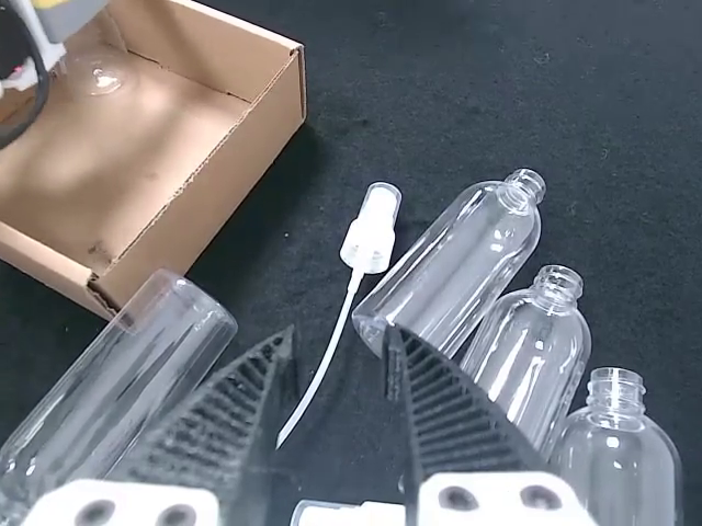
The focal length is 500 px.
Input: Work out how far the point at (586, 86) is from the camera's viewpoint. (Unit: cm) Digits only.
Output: 28.3
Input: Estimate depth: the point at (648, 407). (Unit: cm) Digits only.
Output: 20.3
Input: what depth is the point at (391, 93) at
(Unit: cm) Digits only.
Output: 28.0
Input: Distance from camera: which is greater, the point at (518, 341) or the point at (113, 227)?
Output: point at (113, 227)
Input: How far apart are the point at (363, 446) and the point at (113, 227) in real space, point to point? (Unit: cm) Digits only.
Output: 15.5
